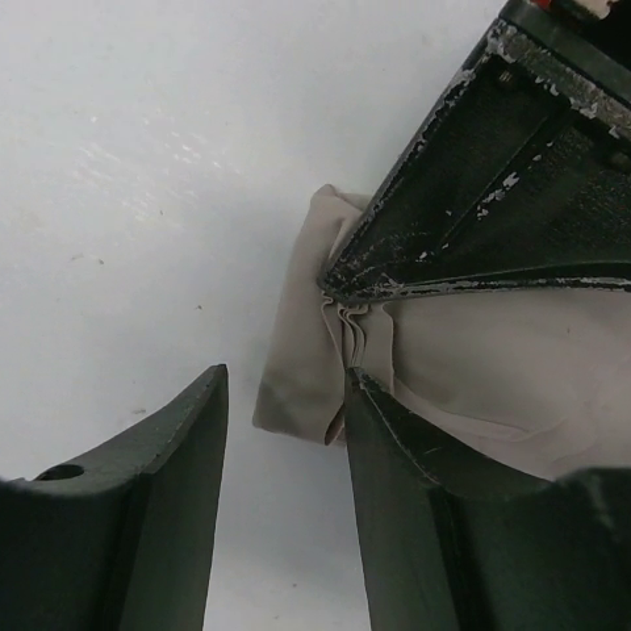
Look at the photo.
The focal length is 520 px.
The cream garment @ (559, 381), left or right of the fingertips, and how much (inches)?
About 3.5 inches to the right.
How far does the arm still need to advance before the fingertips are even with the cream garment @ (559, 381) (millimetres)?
Roughly 7 millimetres.
